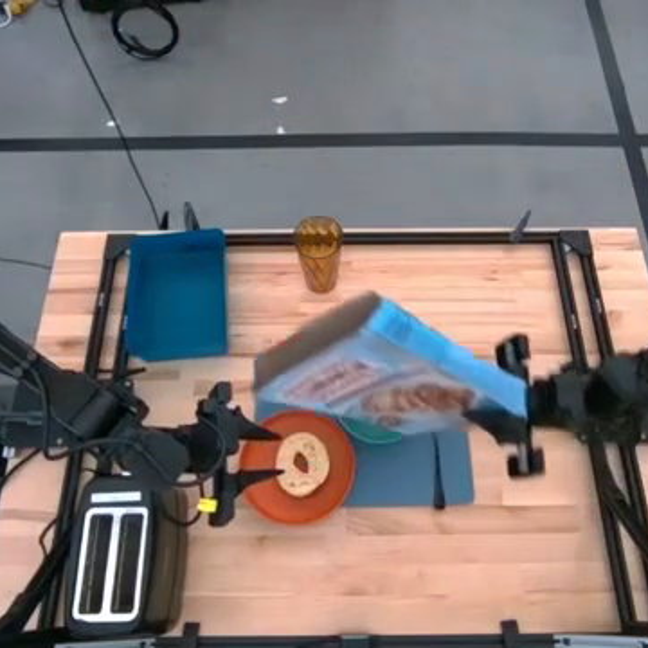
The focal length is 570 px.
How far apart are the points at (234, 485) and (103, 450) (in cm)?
16.1
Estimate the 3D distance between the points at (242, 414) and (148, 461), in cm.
16.4
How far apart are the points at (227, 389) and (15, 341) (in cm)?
25.6
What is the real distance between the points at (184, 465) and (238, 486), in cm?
7.1
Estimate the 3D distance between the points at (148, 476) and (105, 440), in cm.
8.0
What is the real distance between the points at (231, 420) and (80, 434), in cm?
17.0
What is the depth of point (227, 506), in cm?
68.4
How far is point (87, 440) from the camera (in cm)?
65.7
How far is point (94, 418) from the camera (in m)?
0.661
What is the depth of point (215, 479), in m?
0.719
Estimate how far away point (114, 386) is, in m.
0.692
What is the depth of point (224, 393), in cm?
75.5
